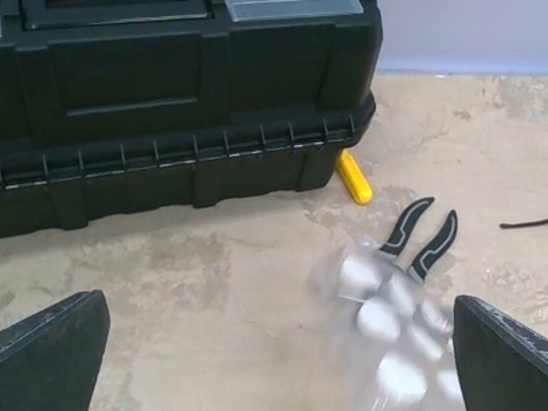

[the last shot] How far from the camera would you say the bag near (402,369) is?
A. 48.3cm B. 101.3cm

A

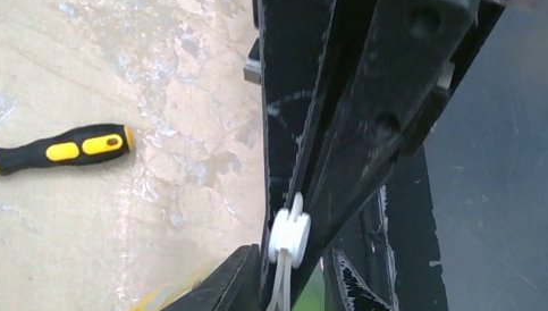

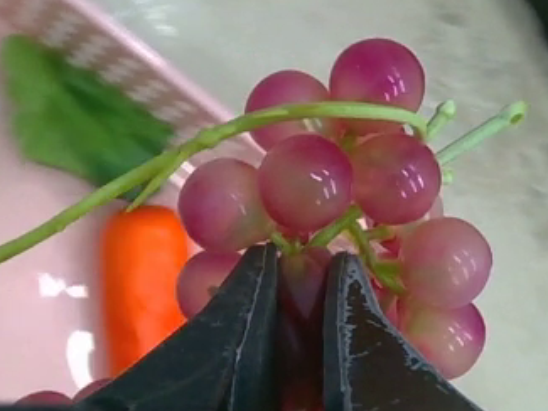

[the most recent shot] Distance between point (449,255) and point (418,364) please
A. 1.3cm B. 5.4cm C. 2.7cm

B

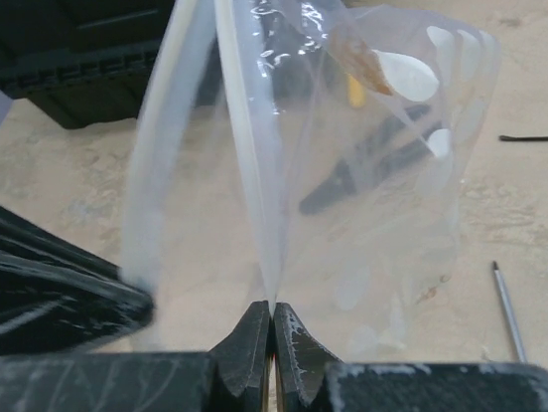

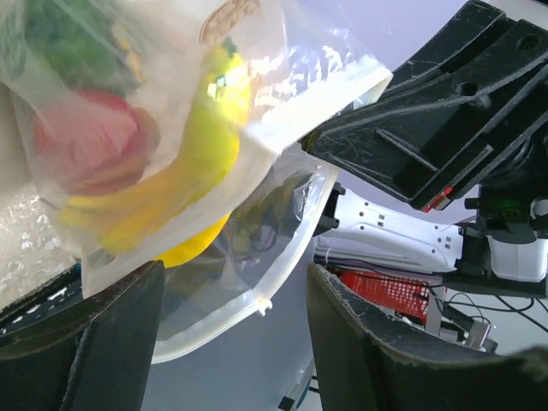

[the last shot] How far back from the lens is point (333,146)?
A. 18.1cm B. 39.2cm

A

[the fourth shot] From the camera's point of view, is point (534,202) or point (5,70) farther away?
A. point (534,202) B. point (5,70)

B

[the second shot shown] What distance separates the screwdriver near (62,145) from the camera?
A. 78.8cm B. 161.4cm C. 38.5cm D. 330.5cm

C

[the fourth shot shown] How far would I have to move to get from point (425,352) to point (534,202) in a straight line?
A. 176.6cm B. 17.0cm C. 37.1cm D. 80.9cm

B

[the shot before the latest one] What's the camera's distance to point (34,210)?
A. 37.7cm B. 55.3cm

B

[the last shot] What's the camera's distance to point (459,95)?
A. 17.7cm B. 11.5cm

A

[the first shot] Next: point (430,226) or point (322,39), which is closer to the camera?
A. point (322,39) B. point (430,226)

A

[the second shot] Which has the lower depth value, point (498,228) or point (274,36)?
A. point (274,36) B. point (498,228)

A

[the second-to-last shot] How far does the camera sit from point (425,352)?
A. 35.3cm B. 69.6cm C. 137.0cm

A

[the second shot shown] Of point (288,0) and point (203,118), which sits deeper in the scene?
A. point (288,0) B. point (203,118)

B

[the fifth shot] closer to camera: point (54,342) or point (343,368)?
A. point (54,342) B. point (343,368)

A

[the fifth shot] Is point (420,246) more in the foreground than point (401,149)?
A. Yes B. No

B

